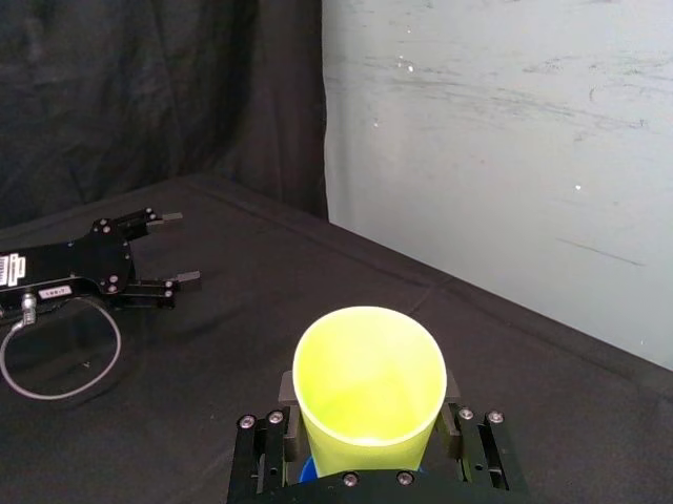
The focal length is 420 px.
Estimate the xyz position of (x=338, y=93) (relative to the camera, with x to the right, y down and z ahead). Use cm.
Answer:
(-0.6, -34.9, 87.3)

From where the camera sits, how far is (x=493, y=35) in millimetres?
601

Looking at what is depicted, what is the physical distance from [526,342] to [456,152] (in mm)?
421

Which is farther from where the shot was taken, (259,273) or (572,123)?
(572,123)

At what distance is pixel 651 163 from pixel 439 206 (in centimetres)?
34.2

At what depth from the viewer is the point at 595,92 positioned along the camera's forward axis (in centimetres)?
53.5

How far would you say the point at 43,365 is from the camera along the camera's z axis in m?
0.39

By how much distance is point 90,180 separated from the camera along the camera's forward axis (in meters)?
0.72

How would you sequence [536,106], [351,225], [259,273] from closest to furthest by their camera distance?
[259,273], [536,106], [351,225]

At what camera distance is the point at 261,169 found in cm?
88.6

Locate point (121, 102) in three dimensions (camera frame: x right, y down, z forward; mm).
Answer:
(-366, -261, 684)

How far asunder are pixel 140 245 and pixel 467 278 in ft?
1.91

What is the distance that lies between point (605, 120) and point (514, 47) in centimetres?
16.2

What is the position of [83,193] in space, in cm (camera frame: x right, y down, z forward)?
(-45.1, -11.4, 71.9)

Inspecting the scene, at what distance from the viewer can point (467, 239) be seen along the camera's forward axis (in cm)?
77.3

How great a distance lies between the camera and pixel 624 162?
540 mm

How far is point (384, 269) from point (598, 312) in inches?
14.94

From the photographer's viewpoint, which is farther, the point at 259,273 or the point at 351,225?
the point at 351,225

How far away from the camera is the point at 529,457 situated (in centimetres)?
29.8

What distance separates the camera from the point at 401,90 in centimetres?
75.5

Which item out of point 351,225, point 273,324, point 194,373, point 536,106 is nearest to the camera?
point 194,373

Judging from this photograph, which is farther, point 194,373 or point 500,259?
point 500,259

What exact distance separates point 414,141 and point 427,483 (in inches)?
28.60
